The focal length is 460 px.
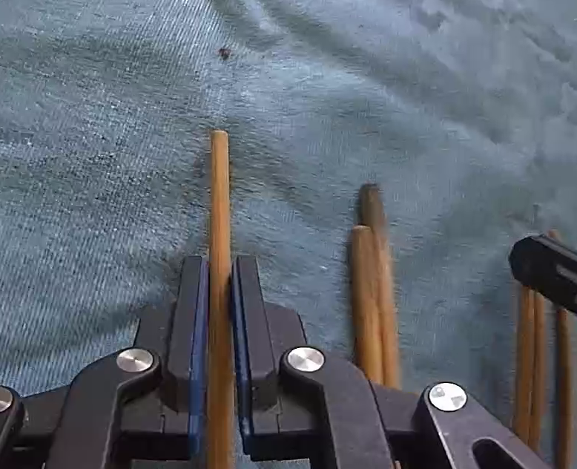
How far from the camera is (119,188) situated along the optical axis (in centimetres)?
13.0

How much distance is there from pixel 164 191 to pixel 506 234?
0.155 metres

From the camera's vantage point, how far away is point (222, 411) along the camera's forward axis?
116mm

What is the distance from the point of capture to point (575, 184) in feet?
0.780

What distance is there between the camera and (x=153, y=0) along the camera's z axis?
0.148 m

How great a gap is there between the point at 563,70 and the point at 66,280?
32.7 centimetres

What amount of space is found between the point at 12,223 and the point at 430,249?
148mm

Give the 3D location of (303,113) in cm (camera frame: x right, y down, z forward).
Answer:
(0.6, -4.4, 16.4)

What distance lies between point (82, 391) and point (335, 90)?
0.144m

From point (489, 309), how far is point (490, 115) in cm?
9.8

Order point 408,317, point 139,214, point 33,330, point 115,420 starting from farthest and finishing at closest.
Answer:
point 408,317 → point 139,214 → point 33,330 → point 115,420

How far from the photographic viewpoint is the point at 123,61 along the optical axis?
0.455ft

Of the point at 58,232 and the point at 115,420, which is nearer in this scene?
the point at 115,420

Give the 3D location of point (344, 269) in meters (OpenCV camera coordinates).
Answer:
(0.019, 0.012, 0.158)

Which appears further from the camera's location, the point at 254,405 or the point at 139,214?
the point at 139,214

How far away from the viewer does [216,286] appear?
0.408 feet

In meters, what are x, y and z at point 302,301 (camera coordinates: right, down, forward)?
(0.005, 0.022, 0.147)

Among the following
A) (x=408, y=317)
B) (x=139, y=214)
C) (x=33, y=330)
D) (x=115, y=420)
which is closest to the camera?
(x=115, y=420)

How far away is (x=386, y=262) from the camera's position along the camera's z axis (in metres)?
0.160

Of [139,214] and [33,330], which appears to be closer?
[33,330]

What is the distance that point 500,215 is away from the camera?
19.9 cm

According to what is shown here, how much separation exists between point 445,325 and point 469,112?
0.104 meters

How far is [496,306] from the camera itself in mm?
186
